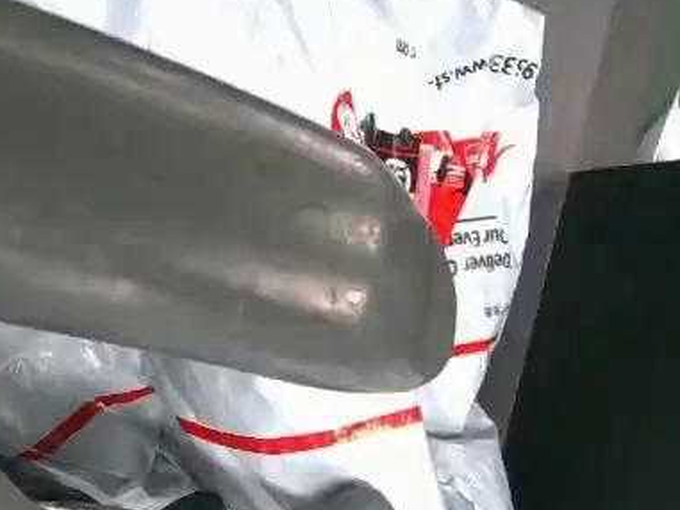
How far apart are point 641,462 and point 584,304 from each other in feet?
0.205

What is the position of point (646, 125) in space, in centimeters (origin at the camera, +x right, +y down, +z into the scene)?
(13.2, -5.6, 37.4)

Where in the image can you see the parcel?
[225,411]

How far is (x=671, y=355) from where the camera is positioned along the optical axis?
277mm

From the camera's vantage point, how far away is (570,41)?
0.330 meters

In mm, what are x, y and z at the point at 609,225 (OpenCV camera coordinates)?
(98, -10, 311)

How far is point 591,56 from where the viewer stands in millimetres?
341

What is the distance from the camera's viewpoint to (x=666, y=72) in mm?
384

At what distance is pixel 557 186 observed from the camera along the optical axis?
326 mm

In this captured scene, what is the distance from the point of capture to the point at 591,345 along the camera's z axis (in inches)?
11.70

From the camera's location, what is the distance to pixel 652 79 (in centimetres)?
37.6

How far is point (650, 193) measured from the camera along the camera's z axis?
30.5 centimetres
